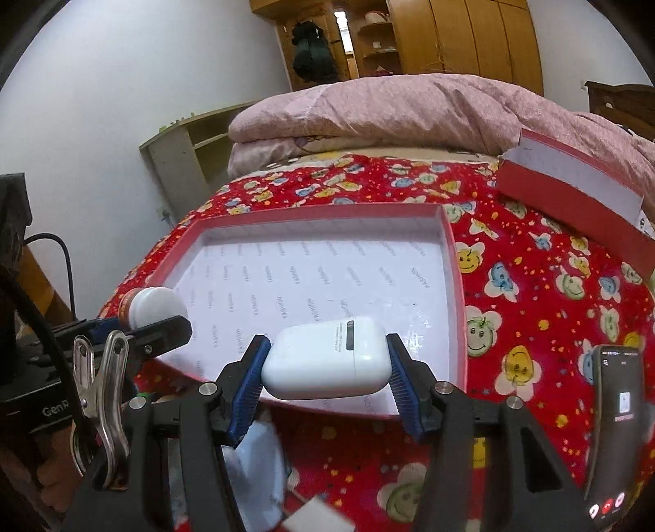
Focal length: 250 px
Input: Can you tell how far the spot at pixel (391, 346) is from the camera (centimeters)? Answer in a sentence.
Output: Measured from the camera, the spot at pixel (391, 346) is 10.2 cm away.
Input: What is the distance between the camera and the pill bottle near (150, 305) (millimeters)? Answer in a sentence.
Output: The camera sees the pill bottle near (150, 305) at a depth of 126 mm.
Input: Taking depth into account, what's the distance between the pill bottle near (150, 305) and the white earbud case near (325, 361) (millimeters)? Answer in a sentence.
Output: Measured point to point, the pill bottle near (150, 305) and the white earbud case near (325, 361) are 114 mm apart.
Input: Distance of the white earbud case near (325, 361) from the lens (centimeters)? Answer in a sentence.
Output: Along the camera's viewing axis, the white earbud case near (325, 361) is 9.4 cm out.
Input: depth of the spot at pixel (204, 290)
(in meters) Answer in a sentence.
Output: Along the camera's viewing axis, the spot at pixel (204, 290) is 0.236 m out.
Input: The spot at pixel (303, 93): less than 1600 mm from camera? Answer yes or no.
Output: yes
